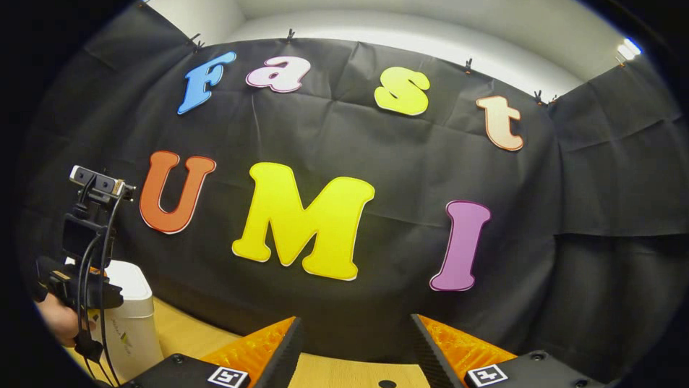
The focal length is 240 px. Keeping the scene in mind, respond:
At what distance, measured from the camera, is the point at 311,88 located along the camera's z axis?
2.462 ft

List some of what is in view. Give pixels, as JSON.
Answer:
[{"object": "white plastic bin", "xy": [131, 319]}]

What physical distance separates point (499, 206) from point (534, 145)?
43.2cm

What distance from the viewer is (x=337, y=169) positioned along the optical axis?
25.67 inches

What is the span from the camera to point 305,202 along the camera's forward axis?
628mm

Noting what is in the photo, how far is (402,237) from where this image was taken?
600 millimetres

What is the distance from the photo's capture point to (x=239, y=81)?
28.32 inches

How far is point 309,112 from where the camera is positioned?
717 millimetres

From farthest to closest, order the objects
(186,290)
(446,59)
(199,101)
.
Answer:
1. (446,59)
2. (199,101)
3. (186,290)

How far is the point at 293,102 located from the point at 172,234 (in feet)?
2.10

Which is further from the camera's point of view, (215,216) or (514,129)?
(514,129)

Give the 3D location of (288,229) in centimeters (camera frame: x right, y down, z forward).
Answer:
(-15.4, 10.6, 60.8)

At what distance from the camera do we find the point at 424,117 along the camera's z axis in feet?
2.46

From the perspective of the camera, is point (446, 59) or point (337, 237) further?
point (446, 59)

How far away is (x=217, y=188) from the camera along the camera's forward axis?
630 millimetres

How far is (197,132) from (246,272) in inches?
22.03

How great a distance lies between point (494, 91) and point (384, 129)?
0.69m

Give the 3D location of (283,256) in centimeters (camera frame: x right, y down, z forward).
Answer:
(-16.8, 19.0, 59.3)
